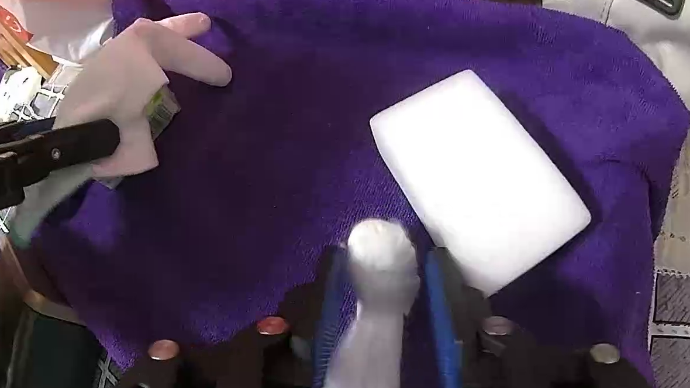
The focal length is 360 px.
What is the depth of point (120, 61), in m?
0.146
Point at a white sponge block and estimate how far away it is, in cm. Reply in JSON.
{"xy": [486, 191], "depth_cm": 11.8}
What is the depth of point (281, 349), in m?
0.066
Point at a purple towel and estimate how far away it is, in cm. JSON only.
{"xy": [271, 165], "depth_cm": 17.3}
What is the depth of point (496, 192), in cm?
11.7
